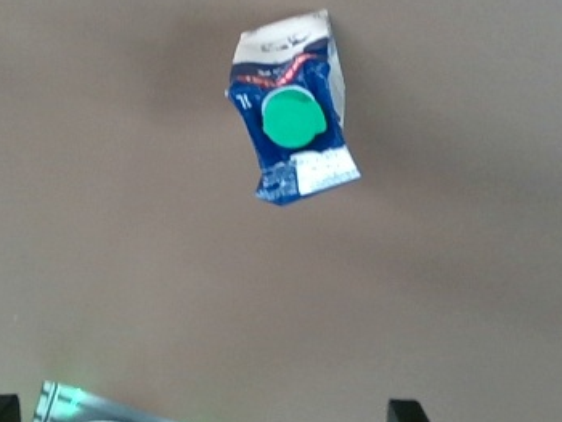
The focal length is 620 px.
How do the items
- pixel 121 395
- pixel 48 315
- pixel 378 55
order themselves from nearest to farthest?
pixel 378 55 → pixel 48 315 → pixel 121 395

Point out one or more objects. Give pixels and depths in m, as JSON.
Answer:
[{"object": "milk", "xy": [293, 113], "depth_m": 0.345}]

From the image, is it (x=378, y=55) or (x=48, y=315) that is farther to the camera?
(x=48, y=315)

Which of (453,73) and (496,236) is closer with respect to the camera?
(453,73)

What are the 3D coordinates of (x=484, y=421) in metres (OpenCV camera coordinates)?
(0.222, 0.230, 0.698)

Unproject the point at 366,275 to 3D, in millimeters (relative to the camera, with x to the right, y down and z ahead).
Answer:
(84, 63, 620)

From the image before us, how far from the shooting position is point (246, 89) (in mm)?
354

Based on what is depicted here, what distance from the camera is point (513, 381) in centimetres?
67.2

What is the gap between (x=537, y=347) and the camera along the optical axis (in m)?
0.652

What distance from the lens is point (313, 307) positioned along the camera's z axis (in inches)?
25.14

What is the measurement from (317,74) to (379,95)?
206mm

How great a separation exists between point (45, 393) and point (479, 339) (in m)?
0.480

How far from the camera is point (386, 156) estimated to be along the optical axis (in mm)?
565

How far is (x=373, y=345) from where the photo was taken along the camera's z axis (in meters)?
0.658

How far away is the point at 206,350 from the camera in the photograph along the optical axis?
2.187 feet

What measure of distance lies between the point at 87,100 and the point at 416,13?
29.4 cm

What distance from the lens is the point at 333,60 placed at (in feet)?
1.438

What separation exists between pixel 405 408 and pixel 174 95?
0.441m
